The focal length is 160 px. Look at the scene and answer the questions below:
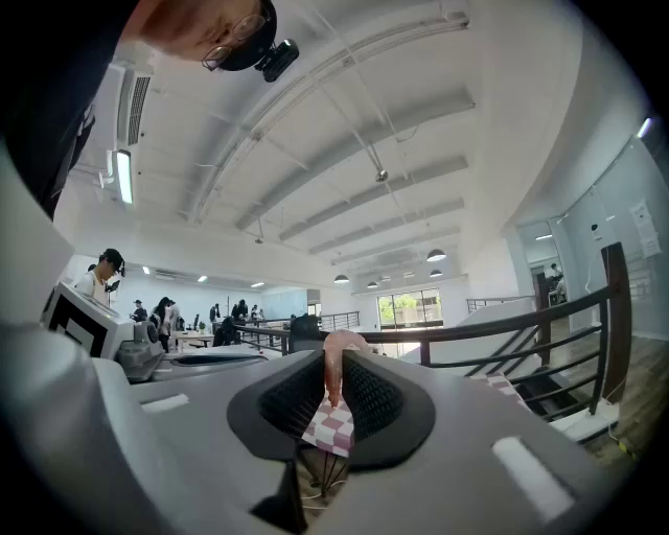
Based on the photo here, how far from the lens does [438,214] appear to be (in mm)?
3821

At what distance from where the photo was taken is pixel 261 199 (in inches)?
122.92

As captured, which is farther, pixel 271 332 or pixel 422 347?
pixel 271 332

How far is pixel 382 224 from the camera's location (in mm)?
4672

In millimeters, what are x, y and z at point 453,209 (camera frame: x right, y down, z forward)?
(3237, -1723, 3599)

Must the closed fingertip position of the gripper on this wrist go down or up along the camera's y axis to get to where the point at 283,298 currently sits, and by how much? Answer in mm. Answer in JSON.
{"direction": "down", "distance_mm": 925}

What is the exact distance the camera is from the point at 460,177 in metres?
2.691

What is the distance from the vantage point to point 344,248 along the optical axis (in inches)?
233.63

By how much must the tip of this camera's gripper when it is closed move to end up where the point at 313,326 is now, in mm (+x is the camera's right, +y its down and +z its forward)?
(-161, 358, 1045)

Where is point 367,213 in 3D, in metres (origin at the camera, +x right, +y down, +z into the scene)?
(0.885, -1.614, 4.173)

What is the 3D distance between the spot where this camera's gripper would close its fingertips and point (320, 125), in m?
2.761

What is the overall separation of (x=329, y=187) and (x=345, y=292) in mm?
4262

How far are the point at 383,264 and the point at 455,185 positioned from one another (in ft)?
12.645

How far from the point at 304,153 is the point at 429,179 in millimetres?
2508

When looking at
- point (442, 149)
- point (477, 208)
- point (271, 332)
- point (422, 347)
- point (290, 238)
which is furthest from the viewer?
point (290, 238)

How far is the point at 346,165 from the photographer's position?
103.13 inches

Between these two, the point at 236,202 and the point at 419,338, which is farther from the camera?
the point at 236,202

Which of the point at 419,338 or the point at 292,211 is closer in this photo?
the point at 419,338

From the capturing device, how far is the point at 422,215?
4.049 meters

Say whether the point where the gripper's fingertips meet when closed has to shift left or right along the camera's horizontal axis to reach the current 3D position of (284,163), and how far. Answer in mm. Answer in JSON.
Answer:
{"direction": "left", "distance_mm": 869}

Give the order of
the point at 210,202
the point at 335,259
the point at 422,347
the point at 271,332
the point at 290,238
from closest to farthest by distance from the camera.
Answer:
the point at 422,347 < the point at 271,332 < the point at 210,202 < the point at 290,238 < the point at 335,259

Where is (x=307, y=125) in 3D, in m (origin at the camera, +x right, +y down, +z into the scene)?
(-0.394, -2.096, 1.772)

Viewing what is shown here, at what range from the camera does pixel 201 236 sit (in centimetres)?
328.2

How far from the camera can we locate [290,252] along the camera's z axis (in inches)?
215.91

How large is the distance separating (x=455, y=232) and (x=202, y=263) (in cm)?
762.3

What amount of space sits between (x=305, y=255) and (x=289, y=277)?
1.175 meters

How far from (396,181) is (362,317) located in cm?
504.3
